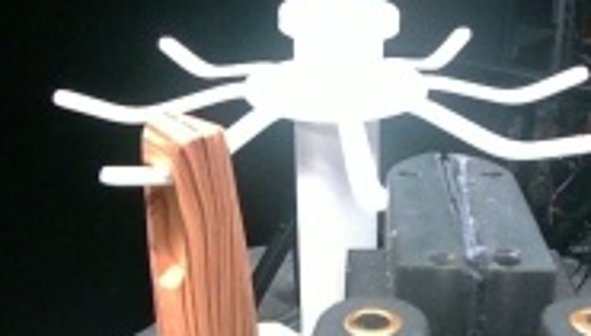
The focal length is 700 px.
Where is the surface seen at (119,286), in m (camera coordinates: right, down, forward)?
(-0.374, 0.257, 1.560)

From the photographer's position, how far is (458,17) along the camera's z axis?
4.917 ft

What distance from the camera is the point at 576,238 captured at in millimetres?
2044

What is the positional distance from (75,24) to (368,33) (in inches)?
49.98

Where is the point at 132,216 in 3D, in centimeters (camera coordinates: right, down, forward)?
(-34.1, 10.3, 153.5)

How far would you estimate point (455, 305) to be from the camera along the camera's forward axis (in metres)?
0.080

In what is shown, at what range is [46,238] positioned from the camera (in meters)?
1.398

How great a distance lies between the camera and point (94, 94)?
4.561 ft

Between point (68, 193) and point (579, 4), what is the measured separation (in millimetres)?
1445

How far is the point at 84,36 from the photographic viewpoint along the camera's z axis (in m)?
1.342

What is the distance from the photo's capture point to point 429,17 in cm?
155.9

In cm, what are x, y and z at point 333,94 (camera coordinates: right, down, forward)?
(0.8, -1.5, 13.9)

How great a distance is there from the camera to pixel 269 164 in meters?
1.789

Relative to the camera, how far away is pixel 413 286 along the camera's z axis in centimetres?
8.1
